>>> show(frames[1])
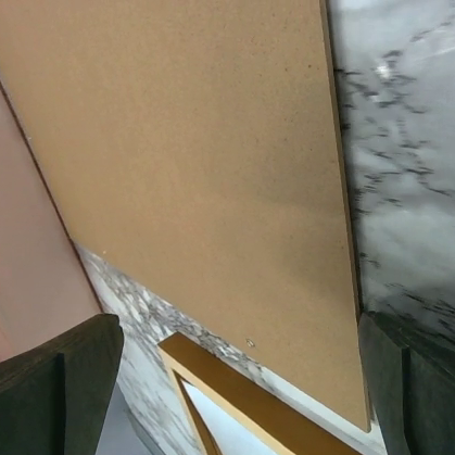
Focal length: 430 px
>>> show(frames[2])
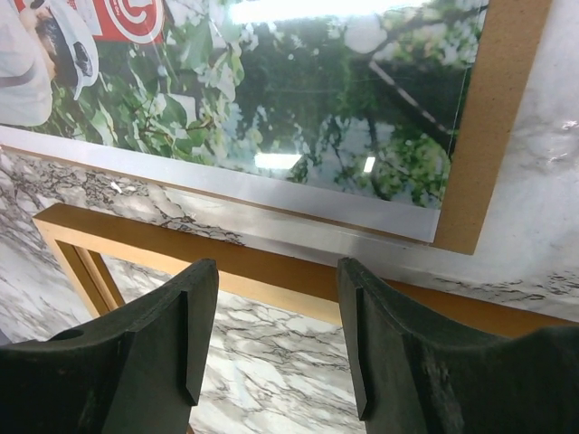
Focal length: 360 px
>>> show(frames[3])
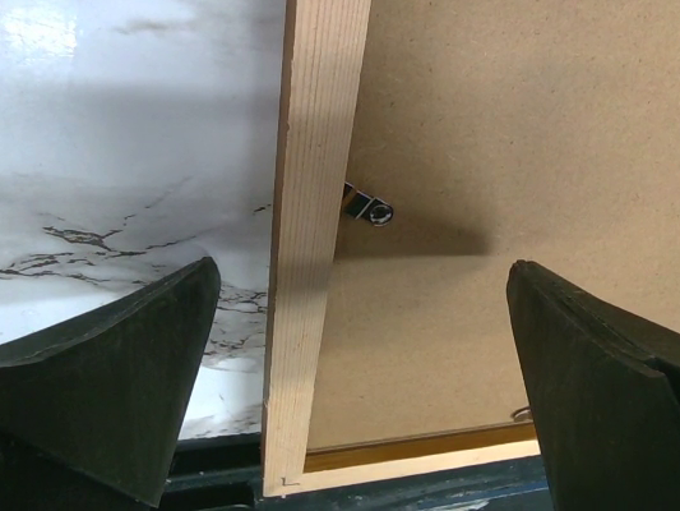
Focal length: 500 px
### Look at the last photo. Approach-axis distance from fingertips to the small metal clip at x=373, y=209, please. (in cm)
1.3 cm.

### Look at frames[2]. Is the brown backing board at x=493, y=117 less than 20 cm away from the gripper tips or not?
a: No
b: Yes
b

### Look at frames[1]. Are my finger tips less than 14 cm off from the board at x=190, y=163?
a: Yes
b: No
a

